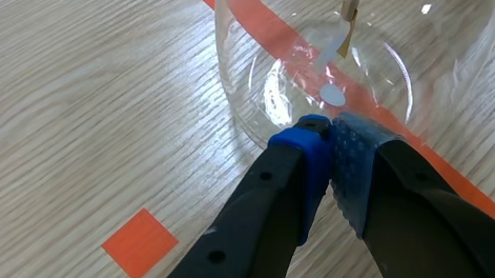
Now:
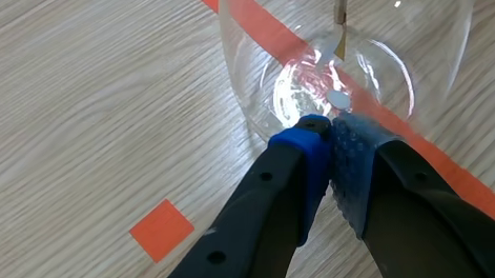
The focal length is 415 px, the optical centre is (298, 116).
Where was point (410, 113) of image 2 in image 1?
[408, 114]
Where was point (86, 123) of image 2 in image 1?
[45, 117]
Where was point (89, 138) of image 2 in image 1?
[49, 135]
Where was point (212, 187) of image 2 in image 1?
[197, 195]
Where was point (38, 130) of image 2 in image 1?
out of view
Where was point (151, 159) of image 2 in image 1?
[125, 161]
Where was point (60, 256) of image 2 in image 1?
[19, 275]
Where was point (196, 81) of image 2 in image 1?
[173, 71]
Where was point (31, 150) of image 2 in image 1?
out of view
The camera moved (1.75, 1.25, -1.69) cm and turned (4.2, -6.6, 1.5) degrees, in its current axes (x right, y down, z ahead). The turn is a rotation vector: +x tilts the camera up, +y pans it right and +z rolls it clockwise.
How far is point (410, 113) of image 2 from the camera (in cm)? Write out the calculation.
Same point in image 1: (408, 114)
Lens distortion: small
Without the rotation = (408, 114) rotated by (-4.2, 6.6, -1.5) degrees = (462, 141)
Disparity in x = 462 - 410 = 52 px
Pixels from centre = 462 - 298 = 164 px
Depth = (focal length * move right - pixels from centre * move ahead) / disparity = (415 * 1.75 - 164 * (-1.69)) / 52 = (726.25 - (-277.16)) / 52 = 1003.41 / 52 = 19.3 cm
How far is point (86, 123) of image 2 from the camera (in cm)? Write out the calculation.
Same point in image 1: (45, 117)
Lens distortion: small
Without the rotation = (45, 117) rotated by (-4.2, 6.6, -1.5) degrees = (106, 152)
Disparity in y = 152 - 123 = 29 px
Pixels from centre = 152 - 116 = 36 px
Depth = (focal length * move down - pixels from centre * move ahead) / disparity = (415 * 1.25 - 36 * (-1.69)) / 29 = (518.75 - (-60.84)) / 29 = 579.59 / 29 = 20.0 cm
